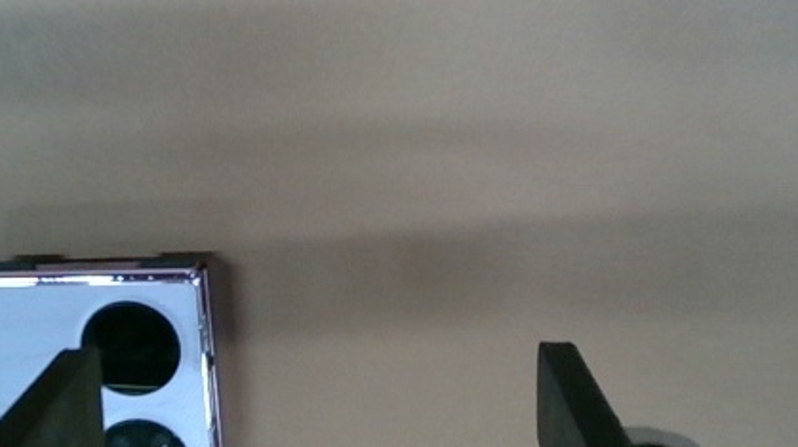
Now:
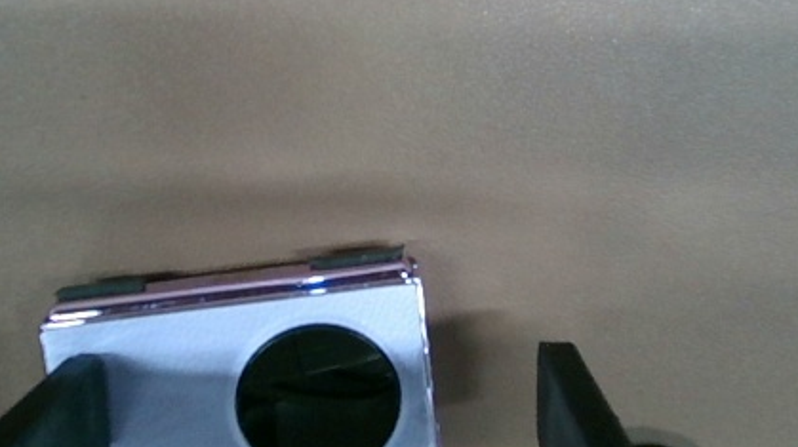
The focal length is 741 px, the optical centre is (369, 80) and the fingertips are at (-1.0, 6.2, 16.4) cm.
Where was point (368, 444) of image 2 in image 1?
[160, 377]
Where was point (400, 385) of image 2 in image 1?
[180, 342]
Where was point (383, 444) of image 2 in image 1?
[169, 378]
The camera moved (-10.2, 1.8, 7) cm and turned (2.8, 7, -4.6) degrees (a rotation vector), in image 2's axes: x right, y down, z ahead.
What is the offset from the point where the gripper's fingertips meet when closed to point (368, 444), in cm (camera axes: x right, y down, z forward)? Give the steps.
Same point in image 1: (160, 377)
Lens distortion: small
Without the rotation = (160, 377) rotated by (-2.8, -7, 4.6) degrees = (26, 412)
Shift in x = 26 - 368 = -342 px
Pixels from centre = 26 - 369 = -343 px
Depth = (focal length * move right - pixels from centre * move ahead) / shift = (741 * (-10.2) - (-343) * 7) / (-342) = (-7558.2 - (-2401)) / (-342) = -5157.2 / (-342) = 15.1 cm
Right of the camera = (x - centre x) * depth / focal length = (368 - 369) * 15.1 / 741 = 0.0 cm
Down from the camera = (y - centre y) * depth / focal length = (444 - 80) * 15.1 / 741 = 7.4 cm
Offset = (right, down, depth) - fingertips = (0.0, 7.4, 15.1) - (-1.0, 6.2, 16.4) = (1.0, 1.2, -1.3) cm
Between the fingers? maybe
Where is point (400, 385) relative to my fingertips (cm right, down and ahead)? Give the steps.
Same point in image 1: (180, 342)
Lens distortion: small
Without the rotation = (180, 342) rotated by (-2.8, -7, 4.6) degrees = (52, 375)
Shift in x = 52 - 400 = -348 px
Pixels from centre = 52 - 369 = -317 px
Depth = (focal length * move right - pixels from centre * move ahead) / shift = (741 * (-10.2) - (-317) * 7) / (-348) = (-7558.2 - (-2219)) / (-348) = -5339.2 / (-348) = 15.3 cm
Right of the camera = (x - centre x) * depth / focal length = (400 - 369) * 15.3 / 741 = 0.6 cm
Down from the camera = (y - centre y) * depth / focal length = (385 - 80) * 15.3 / 741 = 6.3 cm
Offset = (right, down, depth) - fingertips = (0.6, 6.3, 15.3) - (-1.0, 6.2, 16.4) = (1.6, 0.1, -1.1) cm
Between the fingers? yes
